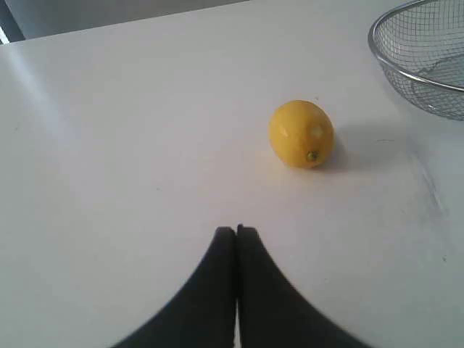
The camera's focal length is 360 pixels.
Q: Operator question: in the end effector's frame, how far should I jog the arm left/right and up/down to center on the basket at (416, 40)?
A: right: 20.9 cm; up: 5.3 cm
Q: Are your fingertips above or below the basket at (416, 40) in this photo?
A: below
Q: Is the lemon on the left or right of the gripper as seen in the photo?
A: right
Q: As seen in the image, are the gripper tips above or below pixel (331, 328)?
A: above
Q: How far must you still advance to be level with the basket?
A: approximately 33.0 cm
